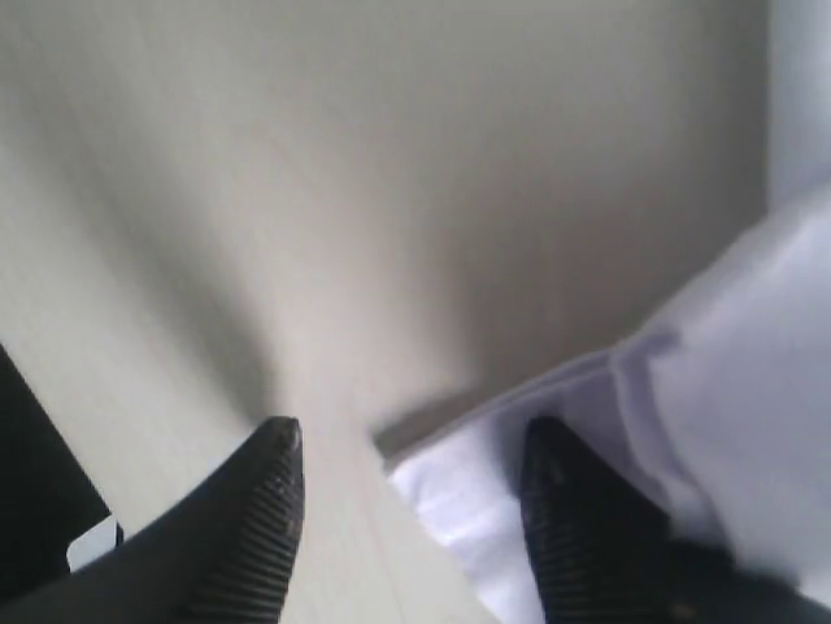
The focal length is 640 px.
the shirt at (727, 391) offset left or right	right 5.5 cm
